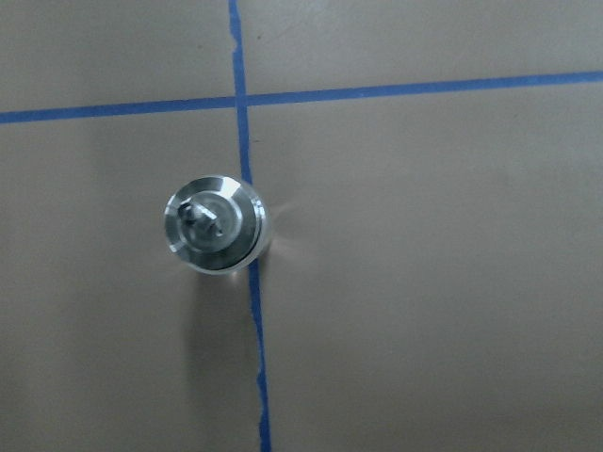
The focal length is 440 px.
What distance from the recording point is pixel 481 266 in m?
0.418

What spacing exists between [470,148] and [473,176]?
0.027m

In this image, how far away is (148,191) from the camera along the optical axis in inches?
15.62

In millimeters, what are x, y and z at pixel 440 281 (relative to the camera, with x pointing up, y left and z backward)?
(-54, -131, -415)

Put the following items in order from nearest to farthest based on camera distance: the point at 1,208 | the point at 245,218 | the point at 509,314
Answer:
the point at 245,218 → the point at 1,208 → the point at 509,314

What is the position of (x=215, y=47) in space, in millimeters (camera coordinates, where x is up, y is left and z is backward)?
(163, 81, -402)

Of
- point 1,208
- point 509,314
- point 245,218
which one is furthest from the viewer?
point 509,314

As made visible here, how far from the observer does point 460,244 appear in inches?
16.41

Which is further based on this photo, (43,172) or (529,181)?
(529,181)

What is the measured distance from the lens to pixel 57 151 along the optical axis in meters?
0.391

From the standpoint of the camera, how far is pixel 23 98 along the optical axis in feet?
1.278

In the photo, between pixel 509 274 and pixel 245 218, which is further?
pixel 509 274

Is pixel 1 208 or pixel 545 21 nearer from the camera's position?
pixel 1 208

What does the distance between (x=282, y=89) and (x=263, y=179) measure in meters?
0.085

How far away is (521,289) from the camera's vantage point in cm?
42.1

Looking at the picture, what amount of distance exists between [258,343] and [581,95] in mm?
394

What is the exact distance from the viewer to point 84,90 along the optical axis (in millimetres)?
393

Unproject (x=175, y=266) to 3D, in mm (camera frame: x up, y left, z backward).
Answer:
(-39, 116, -398)

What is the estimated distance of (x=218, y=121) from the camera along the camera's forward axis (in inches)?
15.81

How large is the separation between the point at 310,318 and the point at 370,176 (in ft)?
0.476

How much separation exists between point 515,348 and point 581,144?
21.0 cm

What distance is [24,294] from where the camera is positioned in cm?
38.8

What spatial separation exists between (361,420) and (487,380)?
0.127 metres
